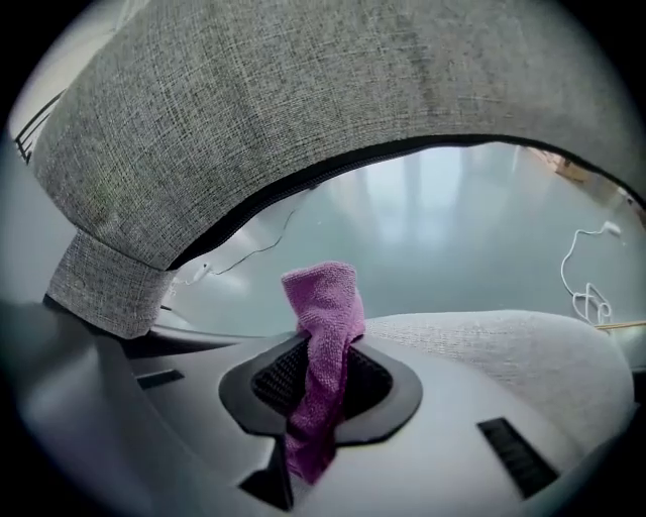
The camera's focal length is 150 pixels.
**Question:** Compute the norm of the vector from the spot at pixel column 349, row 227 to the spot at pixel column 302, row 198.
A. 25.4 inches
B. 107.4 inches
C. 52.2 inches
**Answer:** A. 25.4 inches

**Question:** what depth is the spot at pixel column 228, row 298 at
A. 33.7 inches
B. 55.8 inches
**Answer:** A. 33.7 inches

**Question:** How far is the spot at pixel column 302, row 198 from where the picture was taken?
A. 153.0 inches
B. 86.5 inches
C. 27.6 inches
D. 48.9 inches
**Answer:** D. 48.9 inches

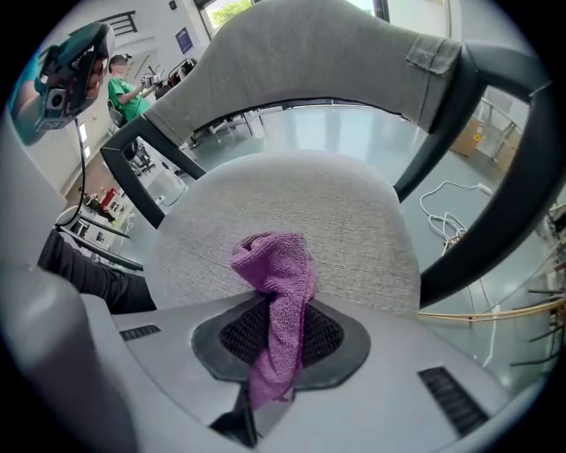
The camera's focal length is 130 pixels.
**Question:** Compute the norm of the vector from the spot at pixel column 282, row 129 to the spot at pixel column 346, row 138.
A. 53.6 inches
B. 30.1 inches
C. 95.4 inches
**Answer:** B. 30.1 inches

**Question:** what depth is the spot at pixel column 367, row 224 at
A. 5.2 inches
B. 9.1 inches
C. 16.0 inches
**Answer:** A. 5.2 inches

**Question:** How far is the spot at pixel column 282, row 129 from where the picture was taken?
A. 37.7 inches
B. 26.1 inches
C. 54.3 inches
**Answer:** C. 54.3 inches

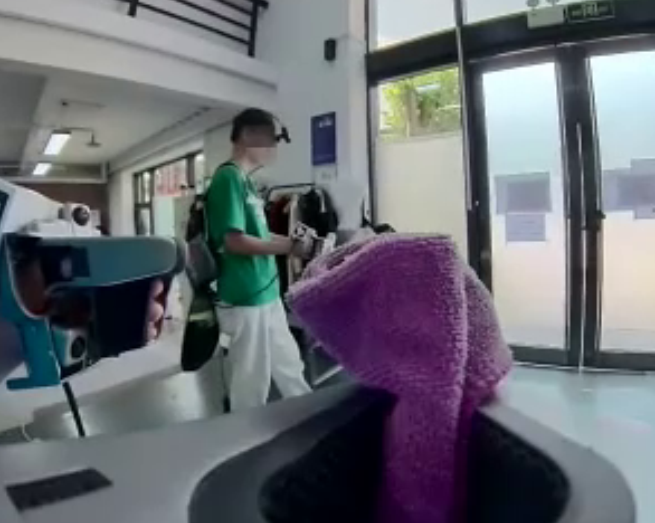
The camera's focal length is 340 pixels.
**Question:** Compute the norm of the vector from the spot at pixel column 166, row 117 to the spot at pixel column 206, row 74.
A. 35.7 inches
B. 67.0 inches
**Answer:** B. 67.0 inches

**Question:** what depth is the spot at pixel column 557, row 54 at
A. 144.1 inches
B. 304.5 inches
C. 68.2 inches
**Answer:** C. 68.2 inches

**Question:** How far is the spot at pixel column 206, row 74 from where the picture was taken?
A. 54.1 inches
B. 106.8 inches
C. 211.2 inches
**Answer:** B. 106.8 inches

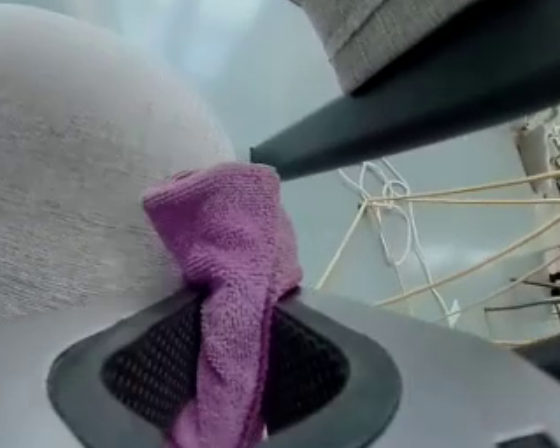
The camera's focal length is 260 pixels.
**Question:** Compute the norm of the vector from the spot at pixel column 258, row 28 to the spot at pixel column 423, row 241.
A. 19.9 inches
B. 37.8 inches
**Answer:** B. 37.8 inches

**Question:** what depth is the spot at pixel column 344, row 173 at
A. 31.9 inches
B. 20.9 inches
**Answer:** A. 31.9 inches

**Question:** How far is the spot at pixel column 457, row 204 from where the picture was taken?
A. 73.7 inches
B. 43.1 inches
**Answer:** B. 43.1 inches

